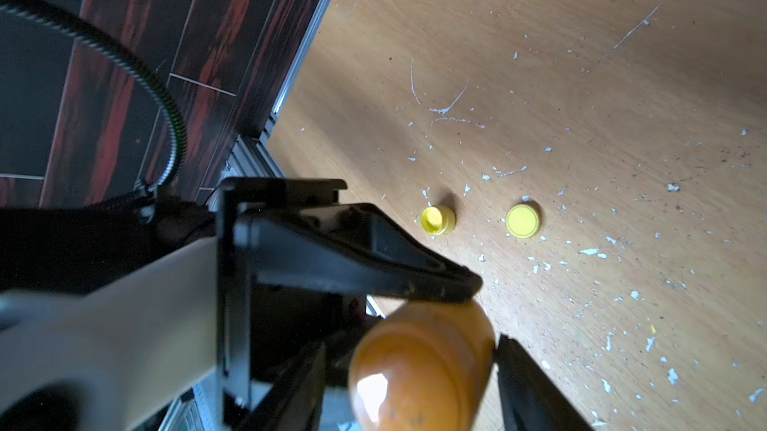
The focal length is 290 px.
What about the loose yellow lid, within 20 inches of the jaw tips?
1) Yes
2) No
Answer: 1
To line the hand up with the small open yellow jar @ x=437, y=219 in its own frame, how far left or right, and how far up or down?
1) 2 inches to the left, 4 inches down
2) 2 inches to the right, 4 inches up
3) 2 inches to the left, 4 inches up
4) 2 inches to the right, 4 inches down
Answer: 4
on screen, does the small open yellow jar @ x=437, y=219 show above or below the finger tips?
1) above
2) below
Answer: 1
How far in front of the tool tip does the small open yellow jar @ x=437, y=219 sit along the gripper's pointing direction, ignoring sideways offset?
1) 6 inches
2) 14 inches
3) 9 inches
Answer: 3
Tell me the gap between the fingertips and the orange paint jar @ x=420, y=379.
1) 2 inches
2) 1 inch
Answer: 2
